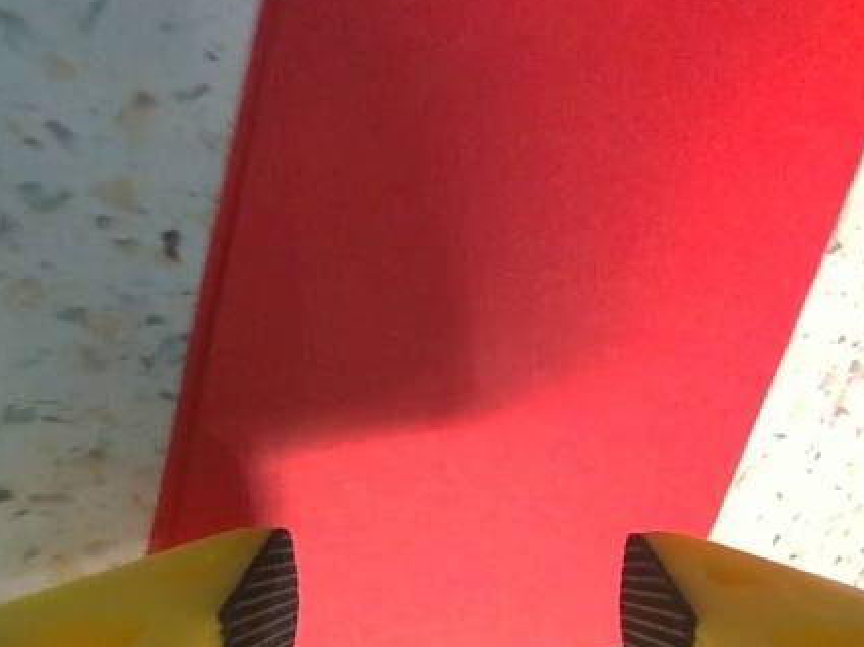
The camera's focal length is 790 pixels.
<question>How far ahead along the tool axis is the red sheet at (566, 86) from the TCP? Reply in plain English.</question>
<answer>For the fingertips to be even with the red sheet at (566, 86), the arm must advance 2.9 cm.</answer>
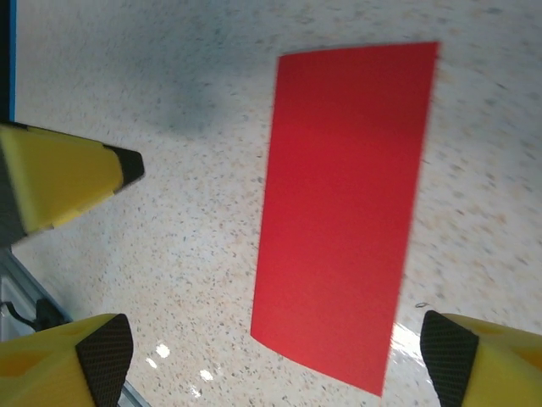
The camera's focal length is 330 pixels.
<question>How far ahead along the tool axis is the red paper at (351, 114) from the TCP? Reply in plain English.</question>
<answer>For the fingertips to be even with the red paper at (351, 114), the arm must advance 12.3 cm.</answer>
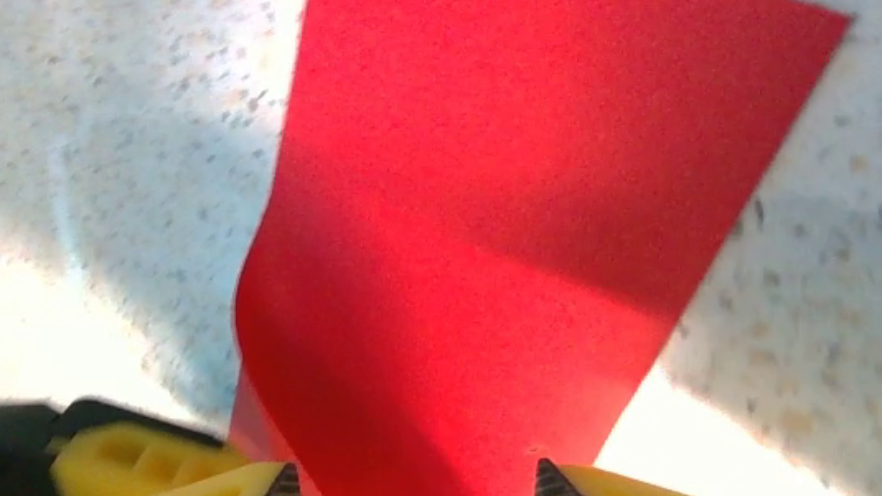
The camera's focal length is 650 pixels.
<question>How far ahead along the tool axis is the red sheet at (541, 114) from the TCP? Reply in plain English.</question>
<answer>For the fingertips to be even with the red sheet at (541, 114), the arm must advance 3.9 cm.</answer>
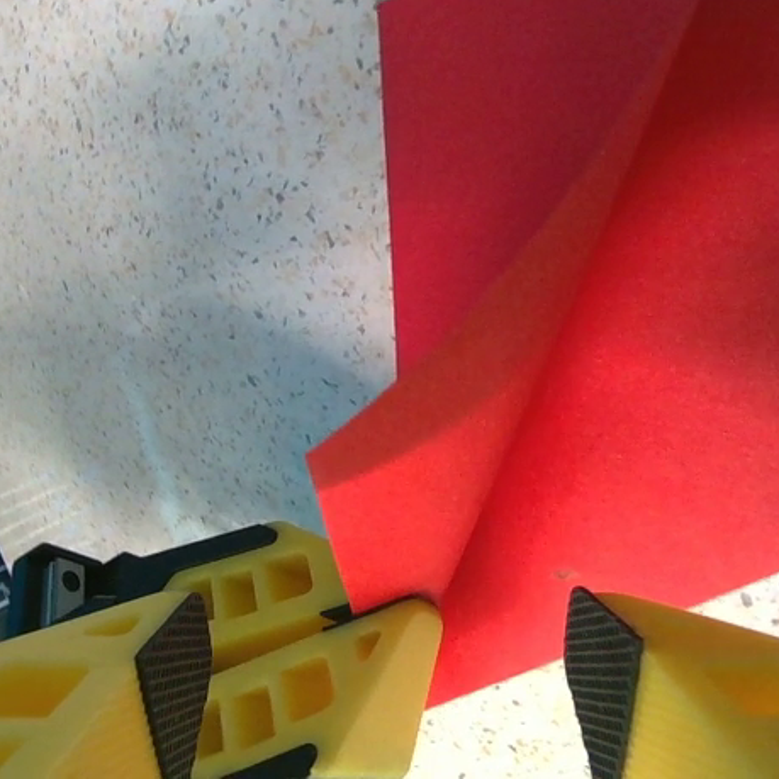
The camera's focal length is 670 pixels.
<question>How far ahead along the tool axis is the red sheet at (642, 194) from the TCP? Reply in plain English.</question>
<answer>For the fingertips to be even with the red sheet at (642, 194), the arm must advance 5.0 cm.</answer>
